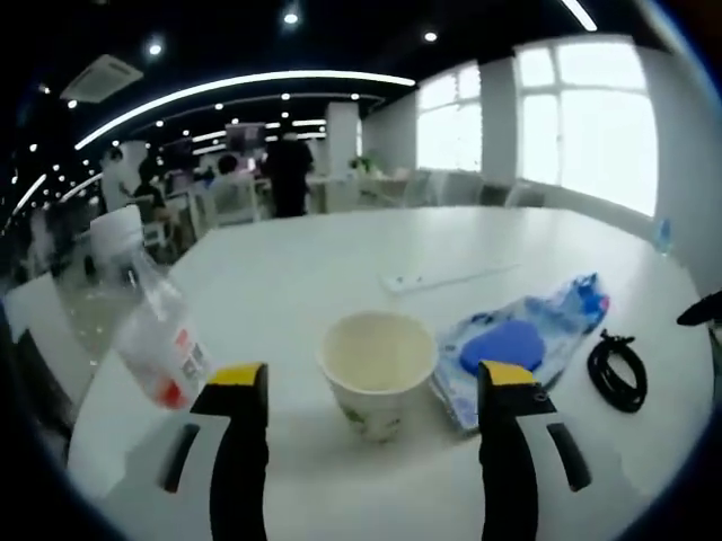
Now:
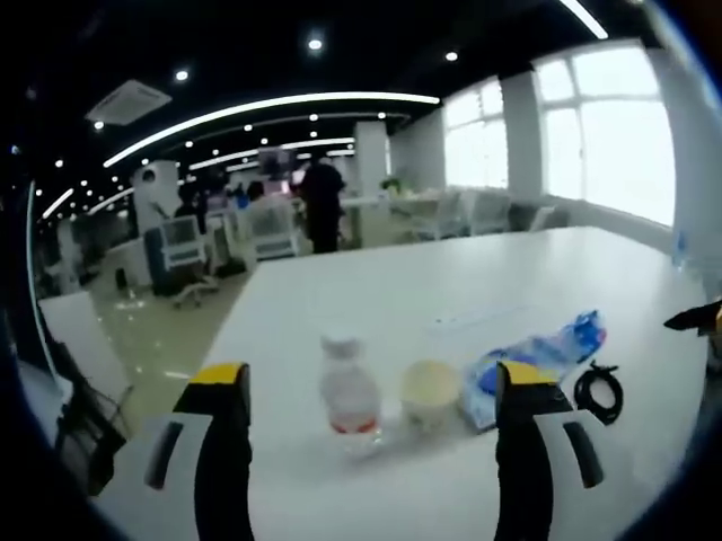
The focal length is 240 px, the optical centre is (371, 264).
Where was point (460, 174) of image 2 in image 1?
[432, 156]
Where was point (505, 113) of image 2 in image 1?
[482, 97]
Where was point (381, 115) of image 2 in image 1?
[355, 96]
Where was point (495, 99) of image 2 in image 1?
[473, 83]
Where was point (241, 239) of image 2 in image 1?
[207, 220]
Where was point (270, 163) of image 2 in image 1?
[237, 139]
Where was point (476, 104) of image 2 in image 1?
[453, 87]
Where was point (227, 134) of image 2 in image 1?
[198, 113]
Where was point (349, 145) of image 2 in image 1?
[320, 128]
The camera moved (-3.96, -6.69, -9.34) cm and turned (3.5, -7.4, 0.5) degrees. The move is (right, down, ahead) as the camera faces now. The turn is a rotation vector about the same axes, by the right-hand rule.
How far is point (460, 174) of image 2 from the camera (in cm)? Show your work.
In image 1: (432, 156)
Lens distortion: too large to triangulate
Depth by eye ≈ 385.9 cm
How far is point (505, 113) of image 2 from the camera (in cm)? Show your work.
In image 1: (482, 97)
Lens distortion: too large to triangulate
Depth by eye ≈ 241.1 cm
